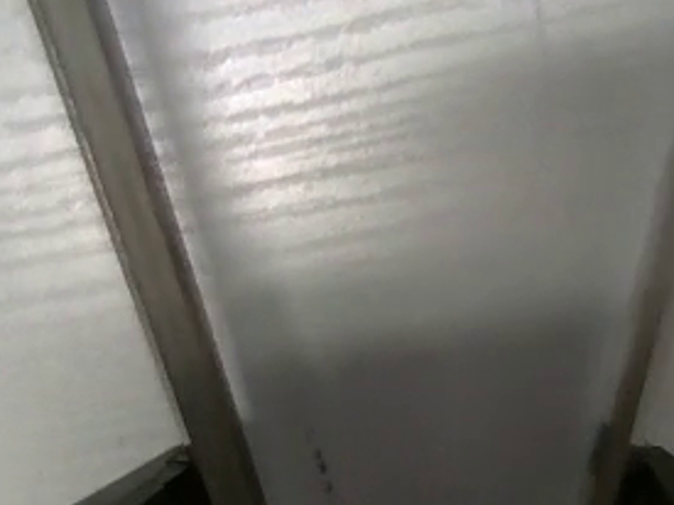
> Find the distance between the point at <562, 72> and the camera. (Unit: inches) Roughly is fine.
5
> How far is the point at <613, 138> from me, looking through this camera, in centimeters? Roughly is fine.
14
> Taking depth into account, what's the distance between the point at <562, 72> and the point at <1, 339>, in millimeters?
93
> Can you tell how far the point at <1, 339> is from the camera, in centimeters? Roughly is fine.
15
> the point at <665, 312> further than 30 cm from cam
no
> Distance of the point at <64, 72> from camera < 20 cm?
yes
